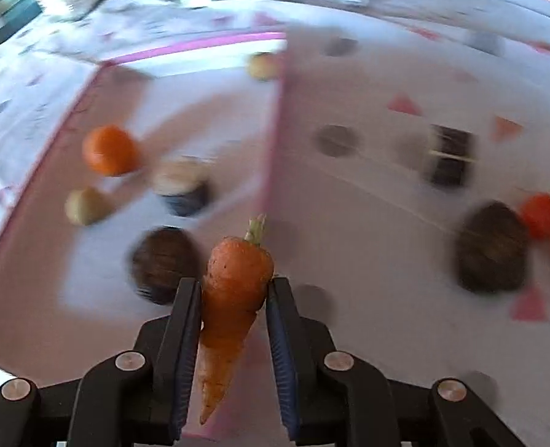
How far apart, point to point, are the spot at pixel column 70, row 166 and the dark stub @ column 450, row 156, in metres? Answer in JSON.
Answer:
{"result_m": 0.290}
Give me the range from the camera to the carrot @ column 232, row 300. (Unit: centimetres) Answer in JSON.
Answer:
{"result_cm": 11.0}
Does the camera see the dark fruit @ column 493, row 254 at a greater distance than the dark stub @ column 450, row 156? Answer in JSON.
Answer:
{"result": false}
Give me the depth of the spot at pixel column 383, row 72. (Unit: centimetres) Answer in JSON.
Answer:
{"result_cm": 28.8}
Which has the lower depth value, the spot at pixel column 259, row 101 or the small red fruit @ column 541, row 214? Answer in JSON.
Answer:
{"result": "small red fruit @ column 541, row 214"}
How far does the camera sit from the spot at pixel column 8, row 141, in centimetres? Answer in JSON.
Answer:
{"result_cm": 34.5}
